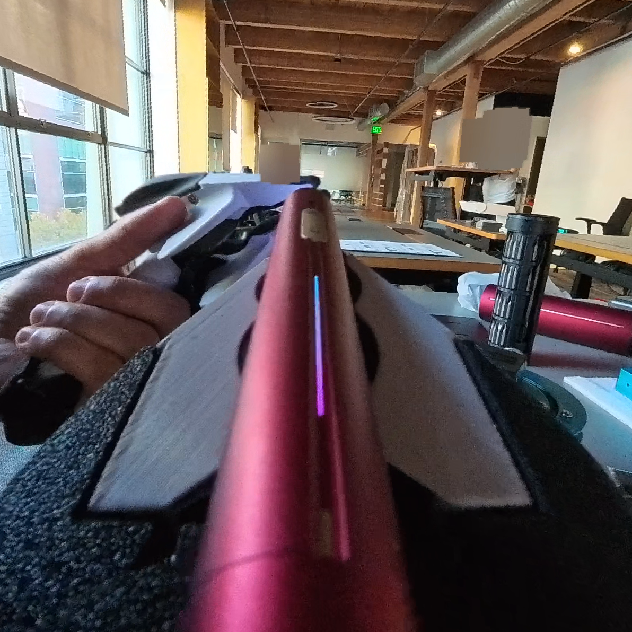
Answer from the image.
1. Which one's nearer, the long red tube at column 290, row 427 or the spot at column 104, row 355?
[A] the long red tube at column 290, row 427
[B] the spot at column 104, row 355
[A]
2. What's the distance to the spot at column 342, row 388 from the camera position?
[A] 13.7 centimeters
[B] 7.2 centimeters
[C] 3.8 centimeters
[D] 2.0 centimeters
[B]
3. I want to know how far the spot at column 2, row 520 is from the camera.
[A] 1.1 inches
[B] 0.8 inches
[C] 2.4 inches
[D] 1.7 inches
[C]
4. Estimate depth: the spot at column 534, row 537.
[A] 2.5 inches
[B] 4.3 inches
[A]
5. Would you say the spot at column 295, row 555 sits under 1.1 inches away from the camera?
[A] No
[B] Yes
[A]
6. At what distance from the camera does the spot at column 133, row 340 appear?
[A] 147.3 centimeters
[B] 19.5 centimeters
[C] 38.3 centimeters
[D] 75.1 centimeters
[B]
